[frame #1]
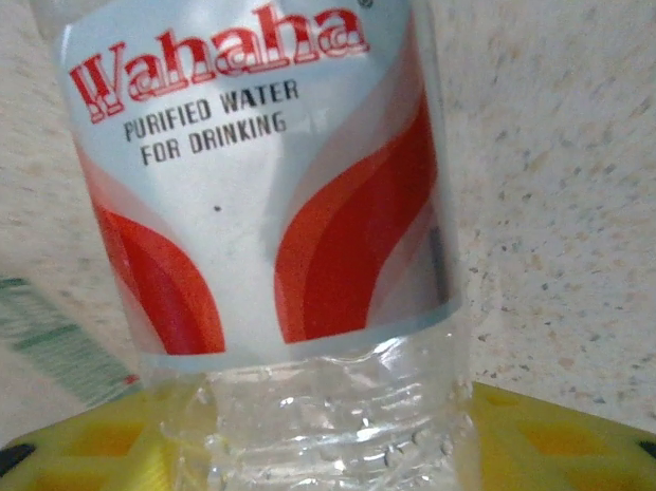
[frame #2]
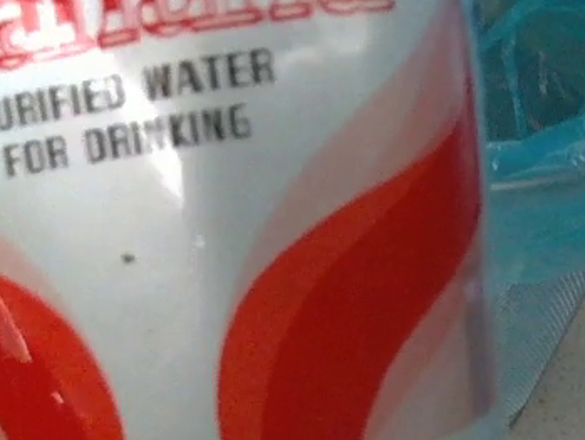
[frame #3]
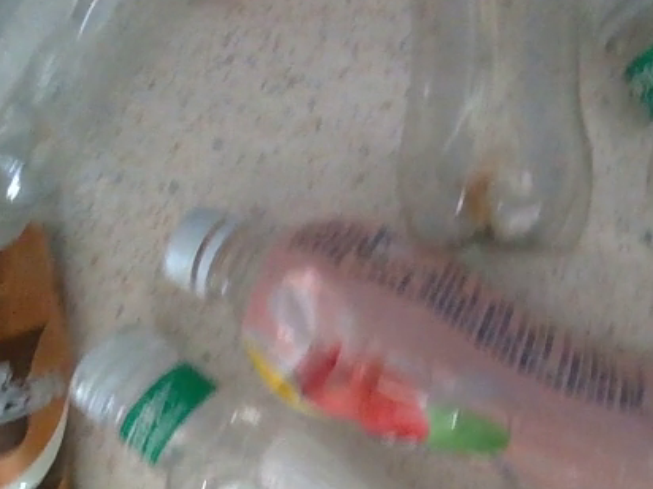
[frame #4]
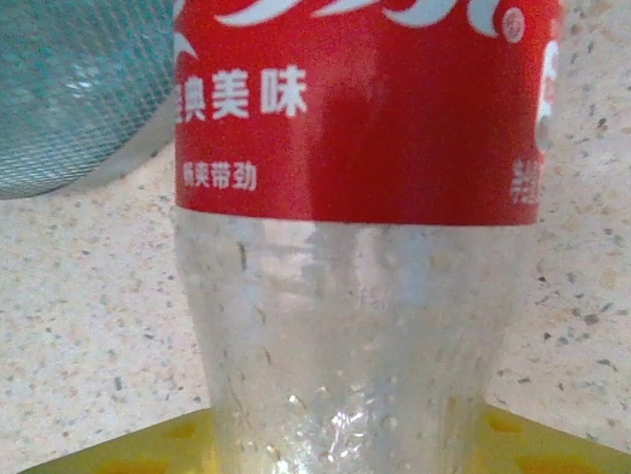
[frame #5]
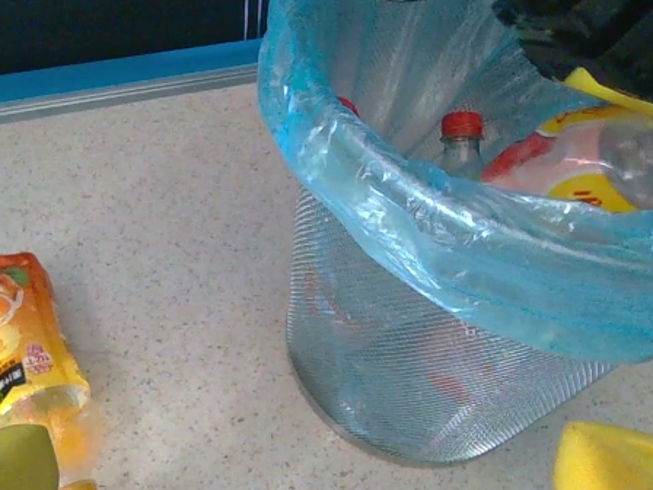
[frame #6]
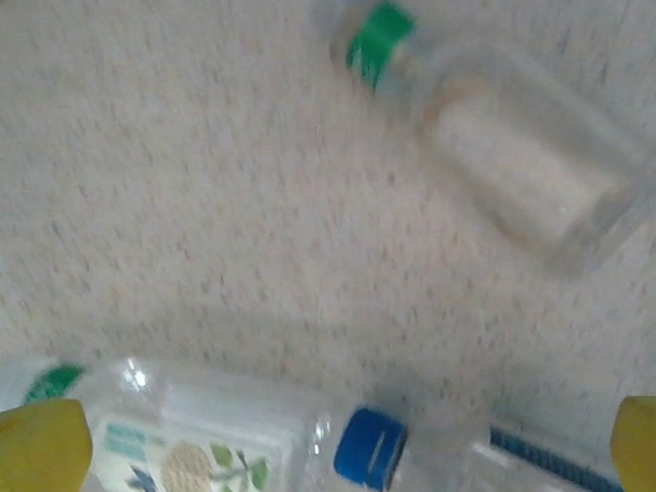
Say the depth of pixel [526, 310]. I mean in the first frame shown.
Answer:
14.1 cm.
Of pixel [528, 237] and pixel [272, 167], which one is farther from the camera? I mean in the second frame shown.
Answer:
Pixel [528, 237].
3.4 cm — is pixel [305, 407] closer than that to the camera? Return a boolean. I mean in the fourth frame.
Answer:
False
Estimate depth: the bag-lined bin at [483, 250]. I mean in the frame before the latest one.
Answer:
20.8 cm.
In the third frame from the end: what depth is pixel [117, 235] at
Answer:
18.2 cm.
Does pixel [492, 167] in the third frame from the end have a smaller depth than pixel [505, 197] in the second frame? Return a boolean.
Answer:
True
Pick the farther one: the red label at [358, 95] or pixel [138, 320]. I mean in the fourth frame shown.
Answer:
Pixel [138, 320].
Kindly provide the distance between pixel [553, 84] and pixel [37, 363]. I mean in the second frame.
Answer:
43.4 cm.
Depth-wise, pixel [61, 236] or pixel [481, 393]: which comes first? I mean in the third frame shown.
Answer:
Pixel [481, 393].
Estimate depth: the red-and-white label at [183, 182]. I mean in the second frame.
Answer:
5.0 cm.
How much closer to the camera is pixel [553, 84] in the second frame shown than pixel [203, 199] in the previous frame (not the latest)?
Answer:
12.9 cm.
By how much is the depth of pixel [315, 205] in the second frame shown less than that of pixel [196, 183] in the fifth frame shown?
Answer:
52.3 cm.
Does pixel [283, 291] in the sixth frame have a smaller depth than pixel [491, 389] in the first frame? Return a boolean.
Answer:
False
